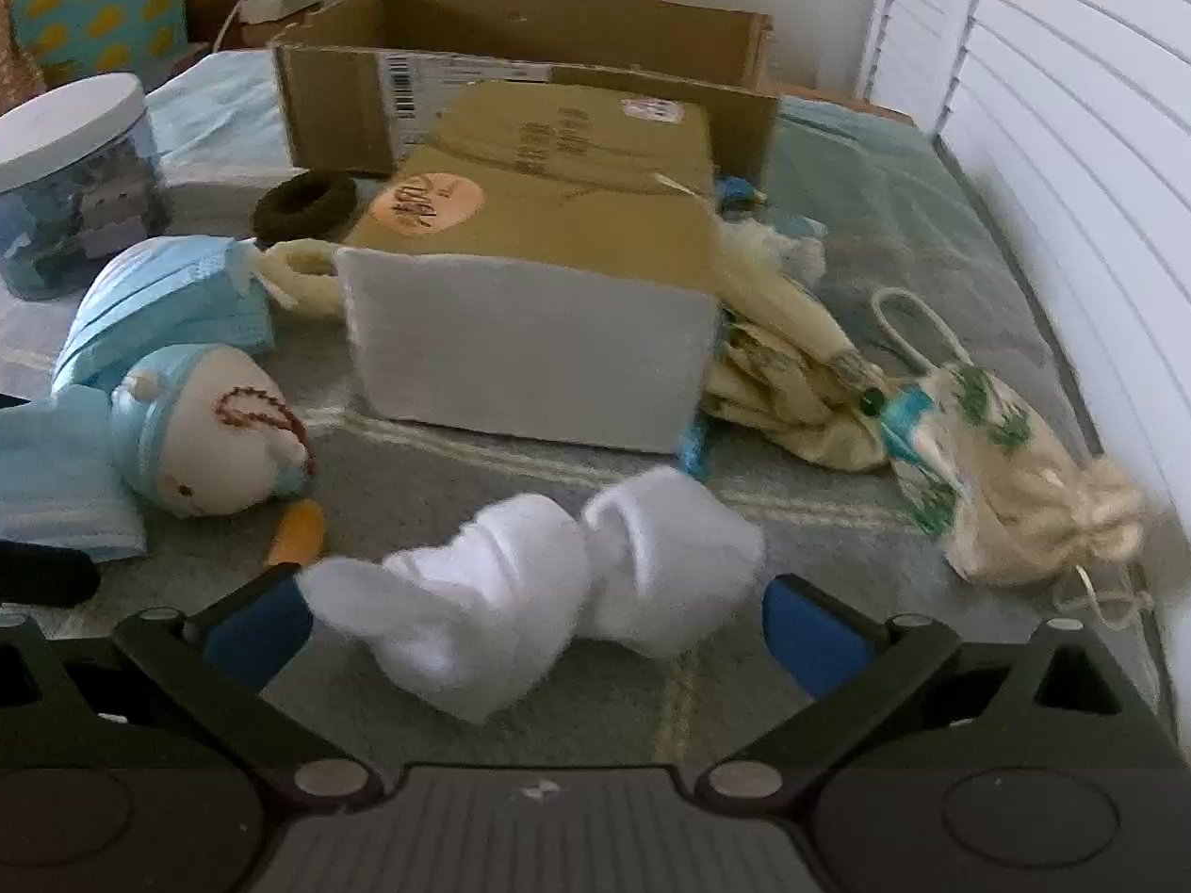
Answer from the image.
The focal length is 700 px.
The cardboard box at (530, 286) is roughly 3.6 inches across.
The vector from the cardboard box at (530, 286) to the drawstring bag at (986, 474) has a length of 5.0 inches.
